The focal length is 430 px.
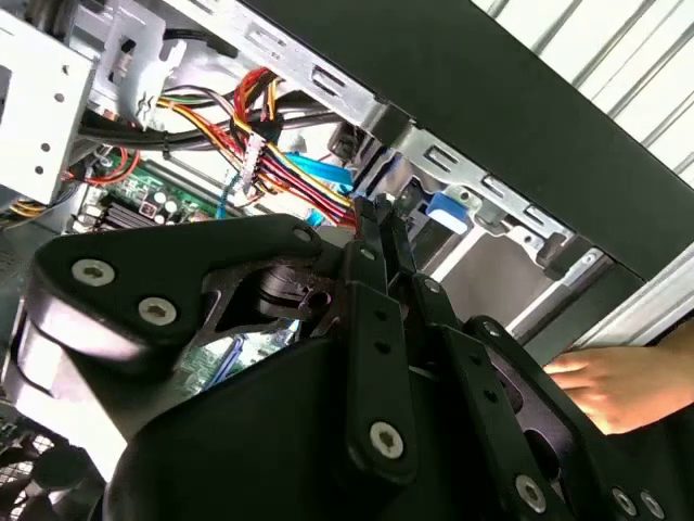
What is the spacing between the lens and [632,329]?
1.436 feet

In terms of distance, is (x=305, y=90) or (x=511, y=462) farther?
(x=305, y=90)

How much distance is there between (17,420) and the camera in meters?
0.36

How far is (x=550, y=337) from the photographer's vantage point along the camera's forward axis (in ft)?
0.64

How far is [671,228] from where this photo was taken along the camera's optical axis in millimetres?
168

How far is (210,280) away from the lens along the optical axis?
0.283ft

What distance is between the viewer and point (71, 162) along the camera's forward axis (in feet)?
0.82

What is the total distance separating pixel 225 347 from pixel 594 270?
1.081ft

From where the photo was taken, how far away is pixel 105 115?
25.2 centimetres

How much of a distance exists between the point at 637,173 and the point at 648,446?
23.65 inches

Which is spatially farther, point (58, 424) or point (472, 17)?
point (472, 17)

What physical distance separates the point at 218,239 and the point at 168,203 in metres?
0.25

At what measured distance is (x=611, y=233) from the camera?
169 millimetres

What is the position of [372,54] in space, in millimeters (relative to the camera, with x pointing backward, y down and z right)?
(-131, -63, 8)

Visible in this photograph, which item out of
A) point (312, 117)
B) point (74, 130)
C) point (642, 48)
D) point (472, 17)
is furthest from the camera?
point (642, 48)

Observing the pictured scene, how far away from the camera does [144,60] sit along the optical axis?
9.23 inches

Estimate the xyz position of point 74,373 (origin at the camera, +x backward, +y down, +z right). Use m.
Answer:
(-0.067, 0.018, -0.043)

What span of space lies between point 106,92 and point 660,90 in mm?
380

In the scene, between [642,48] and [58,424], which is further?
[642,48]

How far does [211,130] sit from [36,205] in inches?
5.79

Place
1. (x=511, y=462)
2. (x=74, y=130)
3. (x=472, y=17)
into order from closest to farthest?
(x=511, y=462)
(x=472, y=17)
(x=74, y=130)

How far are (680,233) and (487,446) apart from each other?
0.501ft

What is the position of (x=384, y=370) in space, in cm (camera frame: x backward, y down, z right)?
(-7.8, 2.0, 0.7)
